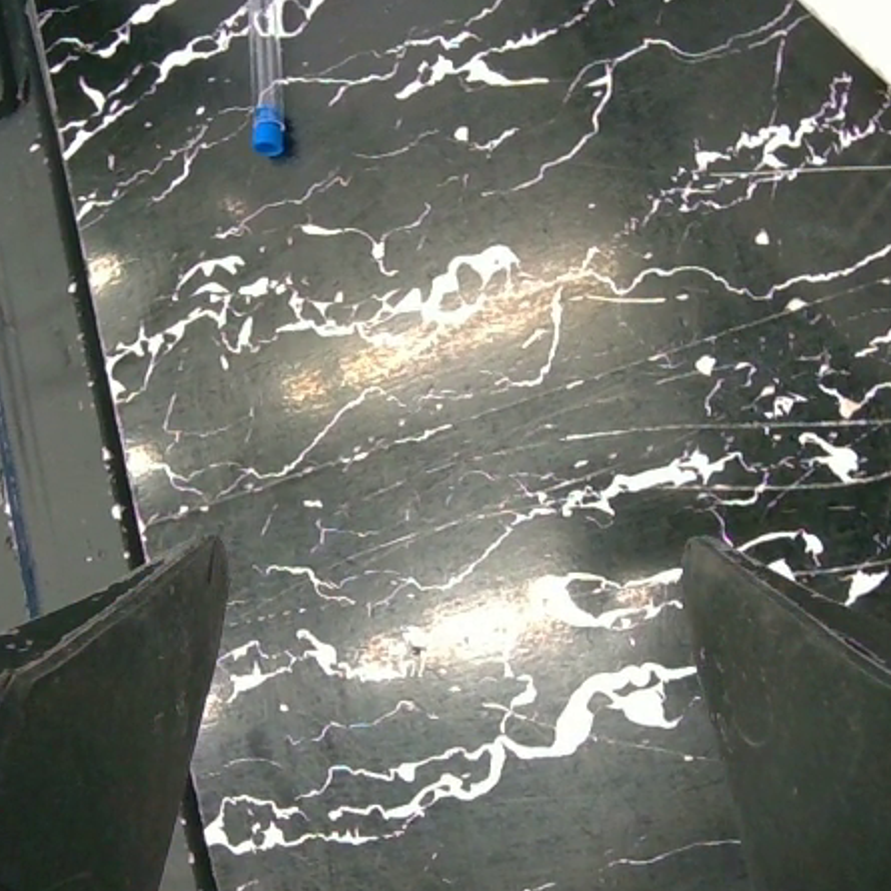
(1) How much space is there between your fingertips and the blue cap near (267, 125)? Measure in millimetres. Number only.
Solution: 260
